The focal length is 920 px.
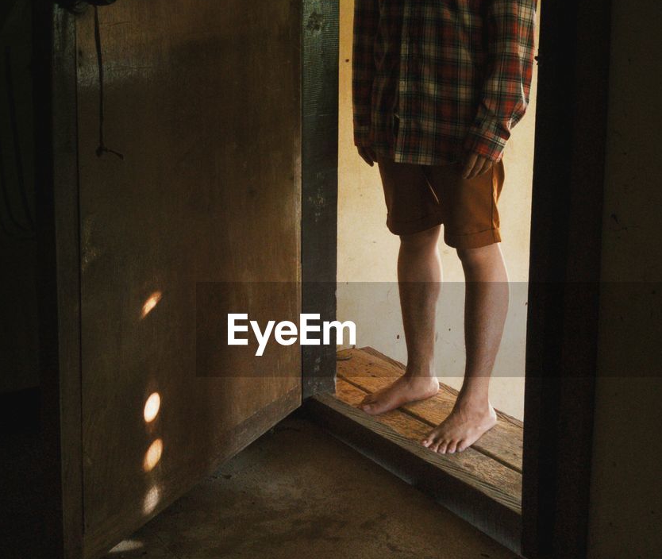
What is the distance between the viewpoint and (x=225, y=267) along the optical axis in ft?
6.81

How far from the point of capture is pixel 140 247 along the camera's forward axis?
1791 mm

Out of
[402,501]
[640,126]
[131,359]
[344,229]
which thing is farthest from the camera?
[344,229]

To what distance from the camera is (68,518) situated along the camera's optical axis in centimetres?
169

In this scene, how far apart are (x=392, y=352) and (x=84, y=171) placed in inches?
76.4

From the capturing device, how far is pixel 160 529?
6.76 feet

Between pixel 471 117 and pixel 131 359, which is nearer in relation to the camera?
pixel 131 359

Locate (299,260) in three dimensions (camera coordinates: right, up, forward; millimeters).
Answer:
(-82, 48, 2432)

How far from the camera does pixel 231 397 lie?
2.19 metres

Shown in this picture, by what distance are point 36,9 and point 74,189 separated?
0.29 metres

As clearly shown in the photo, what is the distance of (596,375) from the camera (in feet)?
5.39

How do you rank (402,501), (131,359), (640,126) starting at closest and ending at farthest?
(640,126), (131,359), (402,501)

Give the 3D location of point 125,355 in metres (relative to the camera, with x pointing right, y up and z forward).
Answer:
(-0.40, -0.15, 1.78)

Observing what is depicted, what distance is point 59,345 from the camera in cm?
160

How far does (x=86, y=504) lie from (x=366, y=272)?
1.64m

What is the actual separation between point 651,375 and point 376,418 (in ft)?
3.58

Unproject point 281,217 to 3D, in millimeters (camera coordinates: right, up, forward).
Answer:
(-123, 154, 2304)

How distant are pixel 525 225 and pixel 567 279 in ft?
6.60

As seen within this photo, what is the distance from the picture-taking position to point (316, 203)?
251 centimetres

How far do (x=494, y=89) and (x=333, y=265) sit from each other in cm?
73

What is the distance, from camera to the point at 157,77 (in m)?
1.79

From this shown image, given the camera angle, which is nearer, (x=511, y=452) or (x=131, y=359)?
(x=131, y=359)

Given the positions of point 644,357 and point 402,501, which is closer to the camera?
point 644,357
